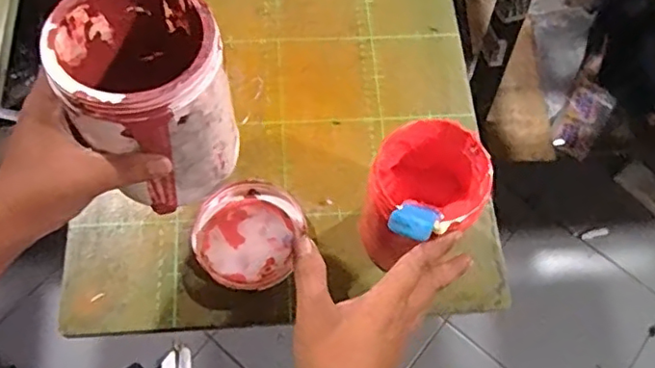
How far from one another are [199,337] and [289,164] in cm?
89.6

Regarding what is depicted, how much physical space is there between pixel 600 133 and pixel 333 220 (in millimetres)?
997

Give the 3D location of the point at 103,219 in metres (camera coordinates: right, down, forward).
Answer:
(-0.204, 0.032, 0.541)

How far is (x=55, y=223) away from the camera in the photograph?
38.2cm

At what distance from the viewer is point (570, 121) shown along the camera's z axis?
1350 mm

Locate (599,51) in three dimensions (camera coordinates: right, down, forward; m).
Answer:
(0.633, -0.308, 1.384)

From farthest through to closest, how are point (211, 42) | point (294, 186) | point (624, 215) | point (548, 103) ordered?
point (624, 215) → point (548, 103) → point (294, 186) → point (211, 42)

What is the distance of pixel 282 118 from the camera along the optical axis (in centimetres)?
60.0

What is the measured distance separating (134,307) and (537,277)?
1.184 m

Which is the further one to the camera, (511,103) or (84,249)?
(511,103)

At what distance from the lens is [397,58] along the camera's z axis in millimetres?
634

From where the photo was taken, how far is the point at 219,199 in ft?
1.820

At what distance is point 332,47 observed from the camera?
24.94 inches

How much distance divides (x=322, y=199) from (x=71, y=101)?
0.928 feet

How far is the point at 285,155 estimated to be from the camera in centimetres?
58.1

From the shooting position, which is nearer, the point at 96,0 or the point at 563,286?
the point at 96,0

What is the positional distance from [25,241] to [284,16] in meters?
0.374

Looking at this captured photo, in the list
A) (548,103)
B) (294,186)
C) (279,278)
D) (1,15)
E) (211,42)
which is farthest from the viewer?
(548,103)

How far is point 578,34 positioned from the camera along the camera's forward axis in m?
1.401

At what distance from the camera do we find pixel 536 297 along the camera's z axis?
1.456 m

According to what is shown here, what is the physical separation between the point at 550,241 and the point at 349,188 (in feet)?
3.598

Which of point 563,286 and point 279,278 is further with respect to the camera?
point 563,286

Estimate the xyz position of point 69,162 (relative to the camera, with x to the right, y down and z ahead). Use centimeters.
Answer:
(-15.8, -1.3, 36.4)
